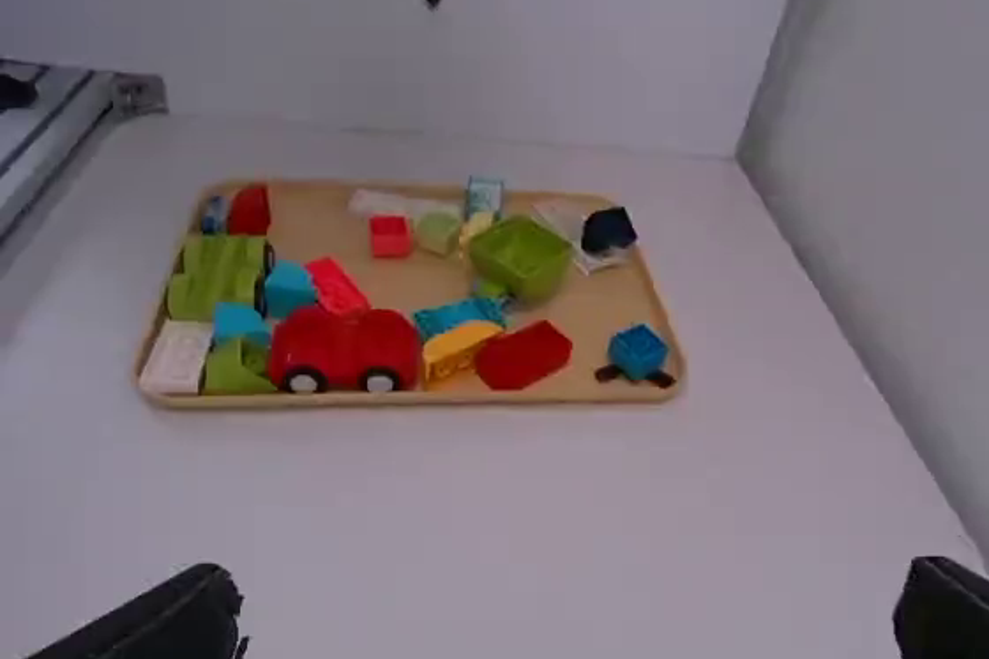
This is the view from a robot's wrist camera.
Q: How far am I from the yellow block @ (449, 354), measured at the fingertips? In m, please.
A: 0.379 m.
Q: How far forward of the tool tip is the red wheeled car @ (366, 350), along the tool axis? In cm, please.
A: 33.7 cm.
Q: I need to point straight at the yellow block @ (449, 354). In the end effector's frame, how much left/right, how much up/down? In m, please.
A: Left 0.081 m / down 0.135 m.
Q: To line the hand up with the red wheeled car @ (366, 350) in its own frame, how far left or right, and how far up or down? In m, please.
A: Left 0.134 m / down 0.129 m.
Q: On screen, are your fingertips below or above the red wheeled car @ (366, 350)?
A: Below.
